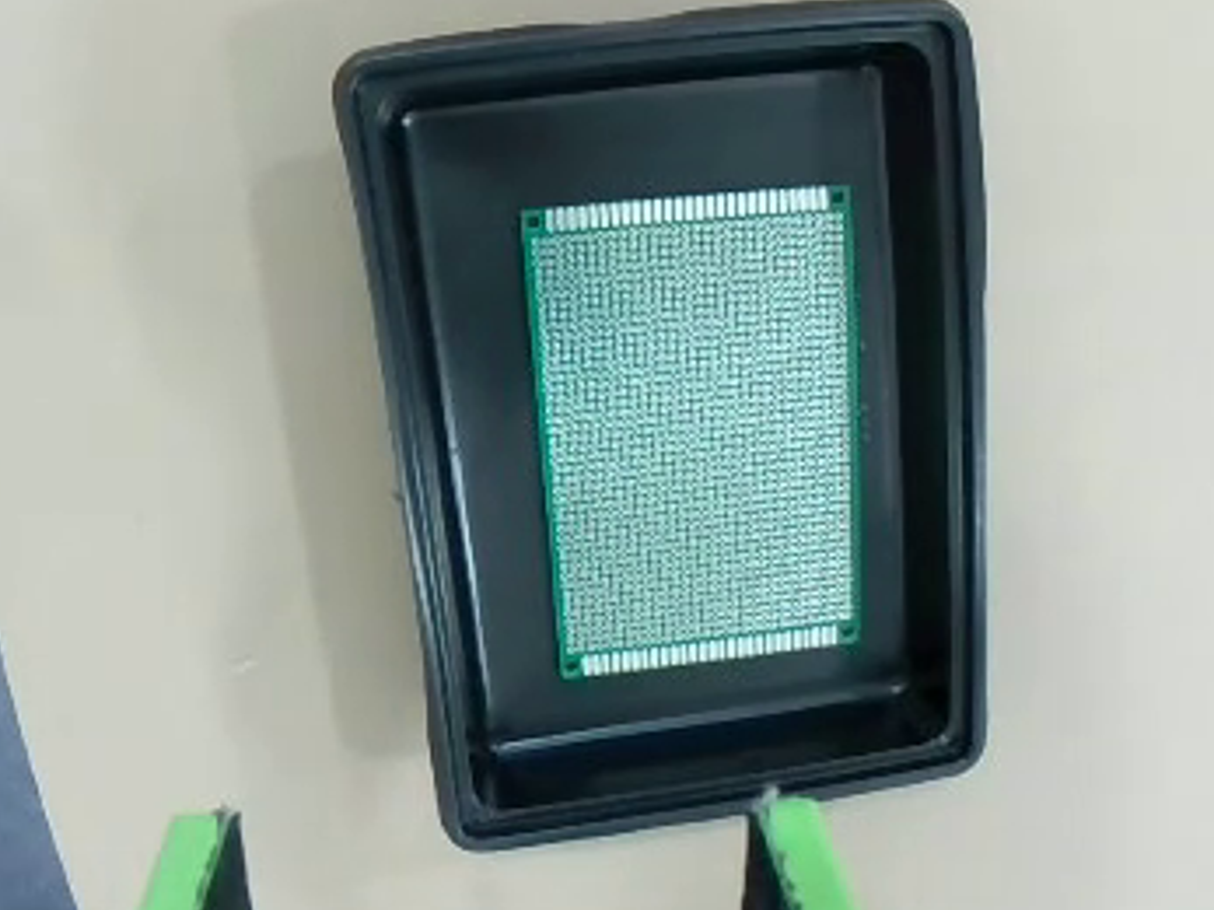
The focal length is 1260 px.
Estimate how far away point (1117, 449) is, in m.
0.31
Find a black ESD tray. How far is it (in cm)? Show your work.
Location: (477, 127)
Edge pixels: (396, 453), (981, 369)
Apparent size = sqrt((981 - 396)**2 + (453 - 369)**2) = 591 px
Actual size ~ 13.3 cm
Distance = focal length * actual size / apparent size = 1260 * 13.3 / 591 = 28.4 cm
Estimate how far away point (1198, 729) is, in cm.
34.1
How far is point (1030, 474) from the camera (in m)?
0.31
